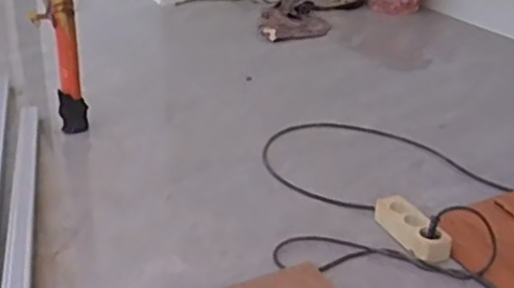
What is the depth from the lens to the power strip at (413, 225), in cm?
113.5
